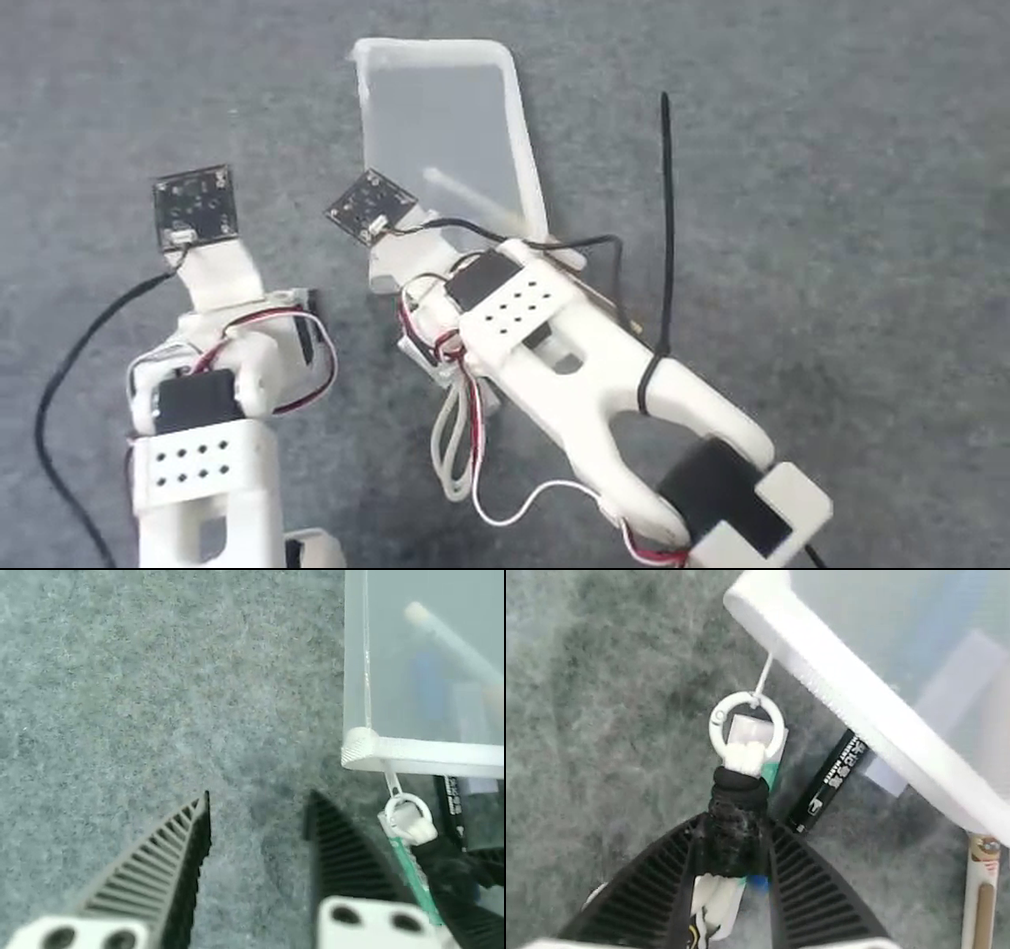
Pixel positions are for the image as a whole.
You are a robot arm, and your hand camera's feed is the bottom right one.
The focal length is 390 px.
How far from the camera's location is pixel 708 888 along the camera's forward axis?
12.6 centimetres

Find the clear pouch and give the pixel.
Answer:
(888, 633)

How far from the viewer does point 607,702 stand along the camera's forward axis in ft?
0.463

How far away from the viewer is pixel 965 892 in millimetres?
156

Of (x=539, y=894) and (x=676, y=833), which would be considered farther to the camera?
(x=539, y=894)

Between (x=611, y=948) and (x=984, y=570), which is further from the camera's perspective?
(x=984, y=570)

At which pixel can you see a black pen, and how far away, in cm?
(833,781), 14.0 cm

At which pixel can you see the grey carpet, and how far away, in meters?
(586, 710), 0.141 meters

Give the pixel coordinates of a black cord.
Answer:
(735, 803)

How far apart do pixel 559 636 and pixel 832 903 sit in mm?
124

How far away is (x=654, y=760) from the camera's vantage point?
0.144m

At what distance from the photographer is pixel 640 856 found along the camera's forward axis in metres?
0.103

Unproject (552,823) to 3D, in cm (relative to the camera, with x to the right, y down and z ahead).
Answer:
(-7.7, 2.4, 14.7)

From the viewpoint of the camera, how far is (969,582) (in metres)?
0.141

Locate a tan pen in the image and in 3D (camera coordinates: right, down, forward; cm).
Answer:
(981,903), at (8.8, 5.7, 15.4)

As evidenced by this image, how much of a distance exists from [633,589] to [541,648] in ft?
0.126

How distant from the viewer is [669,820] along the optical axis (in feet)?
0.483

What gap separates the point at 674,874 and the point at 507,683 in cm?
9.6

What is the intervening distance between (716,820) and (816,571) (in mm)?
93

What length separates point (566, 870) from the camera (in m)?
0.149

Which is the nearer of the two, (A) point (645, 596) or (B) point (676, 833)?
(B) point (676, 833)

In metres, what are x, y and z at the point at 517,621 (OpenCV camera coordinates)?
(-0.083, -0.048, 0.137)
